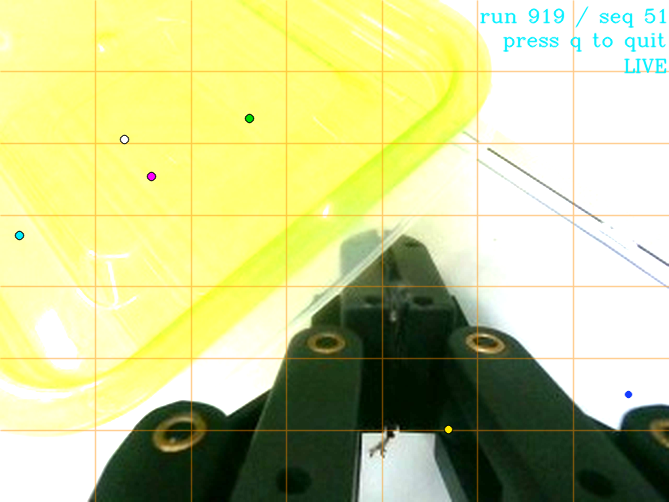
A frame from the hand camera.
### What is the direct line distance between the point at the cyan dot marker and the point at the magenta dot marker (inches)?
1.6 in

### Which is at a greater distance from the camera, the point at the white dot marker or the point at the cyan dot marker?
The point at the white dot marker

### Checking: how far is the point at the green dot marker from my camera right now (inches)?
5.9 in

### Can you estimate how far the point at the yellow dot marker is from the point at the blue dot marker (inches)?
2.4 in

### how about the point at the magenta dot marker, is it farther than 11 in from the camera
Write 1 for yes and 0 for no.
0

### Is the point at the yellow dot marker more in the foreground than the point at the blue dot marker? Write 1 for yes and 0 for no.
1

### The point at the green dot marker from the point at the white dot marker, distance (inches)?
1.6 in

